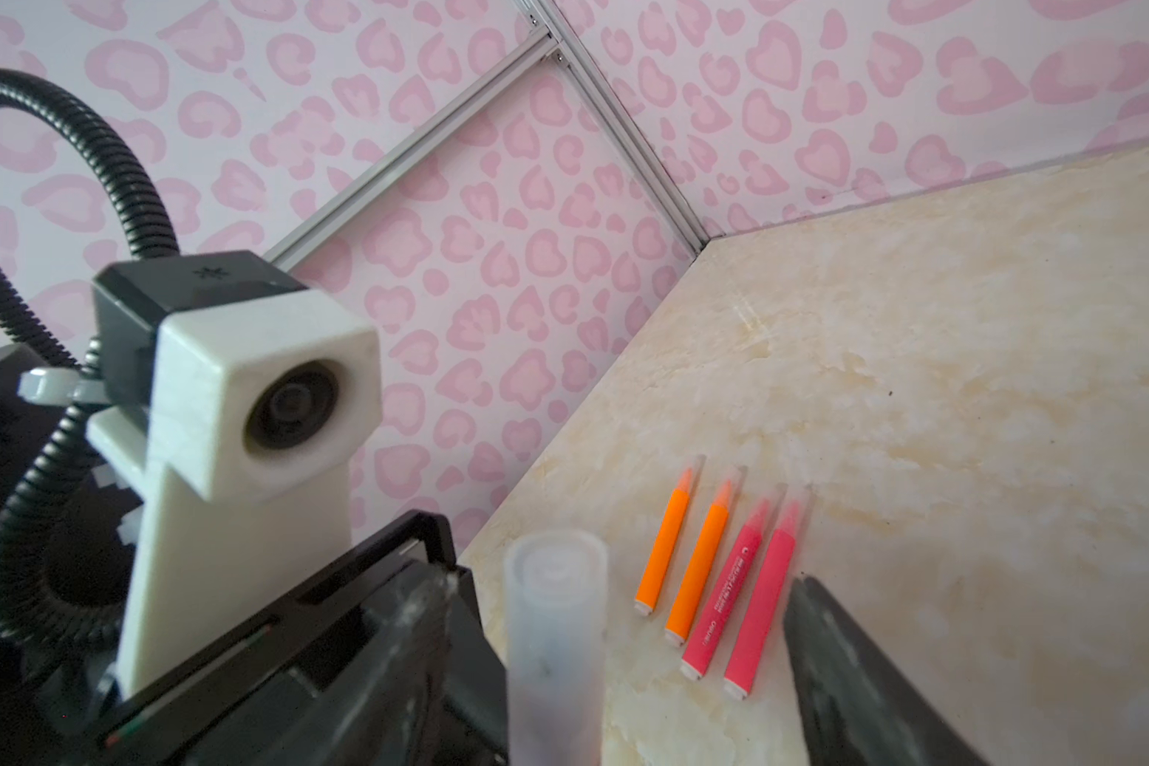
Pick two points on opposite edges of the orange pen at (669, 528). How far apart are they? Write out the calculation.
Real span ≈ 13.7 cm
Endpoints: (641, 613), (693, 458)
Span in pixels = √((693 - 641)² + (613 - 458)²) = 163 px
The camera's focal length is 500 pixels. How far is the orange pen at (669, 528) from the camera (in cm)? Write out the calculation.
Depth = focal length × real span / span in pixels = 500 × 13.7 / 163 = 42.0 cm
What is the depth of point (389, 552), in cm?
15.3
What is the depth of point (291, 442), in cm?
10.0
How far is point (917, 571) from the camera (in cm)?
27.9
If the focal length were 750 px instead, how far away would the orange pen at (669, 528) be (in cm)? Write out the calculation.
Depth = focal length × real span / span in pixels = 750 × 13.7 / 163 = 63.0 cm
